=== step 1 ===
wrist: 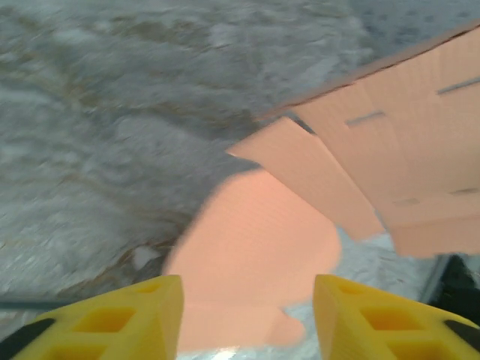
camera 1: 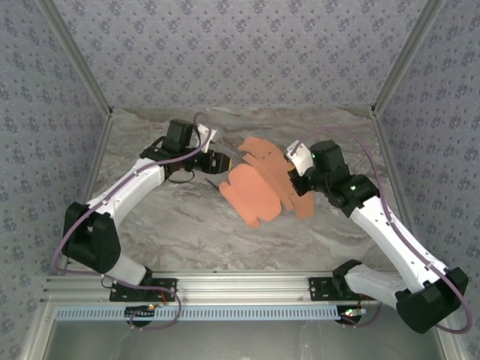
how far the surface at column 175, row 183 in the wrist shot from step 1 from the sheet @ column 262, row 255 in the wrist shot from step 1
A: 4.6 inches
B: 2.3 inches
A
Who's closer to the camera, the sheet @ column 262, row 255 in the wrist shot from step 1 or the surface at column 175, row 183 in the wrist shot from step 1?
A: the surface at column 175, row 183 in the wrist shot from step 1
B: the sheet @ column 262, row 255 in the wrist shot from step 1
B
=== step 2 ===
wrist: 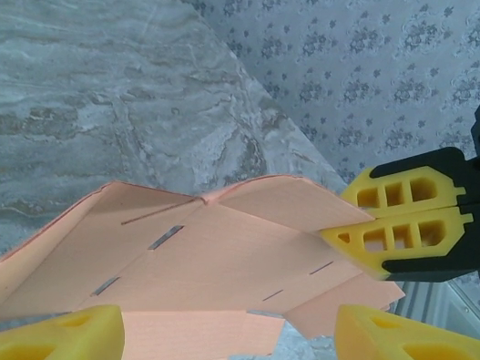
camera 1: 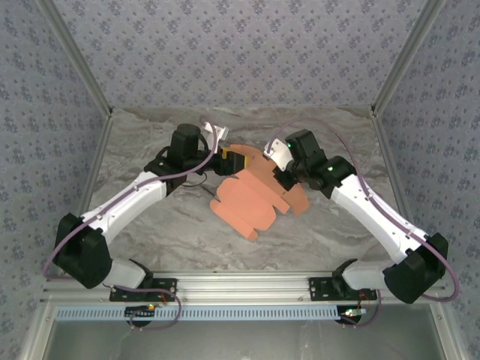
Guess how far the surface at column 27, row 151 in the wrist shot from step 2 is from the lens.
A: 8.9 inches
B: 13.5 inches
B
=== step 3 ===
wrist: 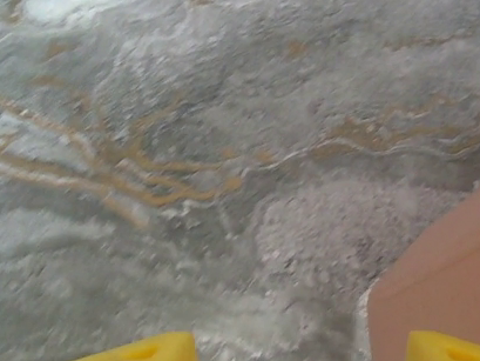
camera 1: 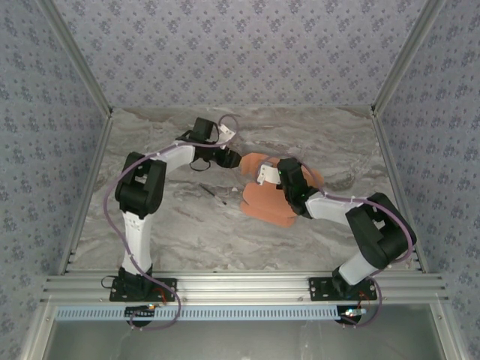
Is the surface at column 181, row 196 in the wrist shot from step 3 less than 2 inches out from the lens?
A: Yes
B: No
B
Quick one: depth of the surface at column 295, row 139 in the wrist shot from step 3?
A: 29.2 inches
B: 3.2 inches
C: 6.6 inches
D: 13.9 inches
C
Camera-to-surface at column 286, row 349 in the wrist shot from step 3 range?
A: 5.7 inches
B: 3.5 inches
A
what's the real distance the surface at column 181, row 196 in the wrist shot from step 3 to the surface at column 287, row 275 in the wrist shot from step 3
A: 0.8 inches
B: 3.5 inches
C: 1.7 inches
C
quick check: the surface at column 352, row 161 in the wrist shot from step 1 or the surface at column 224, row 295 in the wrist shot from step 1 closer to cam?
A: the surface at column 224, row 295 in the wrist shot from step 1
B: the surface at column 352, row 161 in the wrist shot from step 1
B
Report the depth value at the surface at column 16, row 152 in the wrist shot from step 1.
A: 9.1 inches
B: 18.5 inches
A
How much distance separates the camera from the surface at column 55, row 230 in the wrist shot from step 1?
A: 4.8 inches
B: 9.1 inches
B
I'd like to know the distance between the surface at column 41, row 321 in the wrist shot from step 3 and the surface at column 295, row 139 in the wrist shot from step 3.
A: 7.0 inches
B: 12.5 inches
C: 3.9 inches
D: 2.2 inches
C
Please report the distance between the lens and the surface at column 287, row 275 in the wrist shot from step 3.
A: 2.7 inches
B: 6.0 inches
B
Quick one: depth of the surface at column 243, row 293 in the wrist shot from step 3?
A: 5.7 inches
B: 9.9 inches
A
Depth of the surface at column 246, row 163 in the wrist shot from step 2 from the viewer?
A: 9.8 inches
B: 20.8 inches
B
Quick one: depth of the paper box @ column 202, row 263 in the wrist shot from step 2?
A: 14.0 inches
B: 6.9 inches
B
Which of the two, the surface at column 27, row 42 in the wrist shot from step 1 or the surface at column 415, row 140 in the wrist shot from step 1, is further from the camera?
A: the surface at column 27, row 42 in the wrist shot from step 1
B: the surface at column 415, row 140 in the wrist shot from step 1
A
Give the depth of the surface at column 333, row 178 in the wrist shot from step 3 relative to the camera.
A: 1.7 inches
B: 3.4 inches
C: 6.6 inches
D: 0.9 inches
C
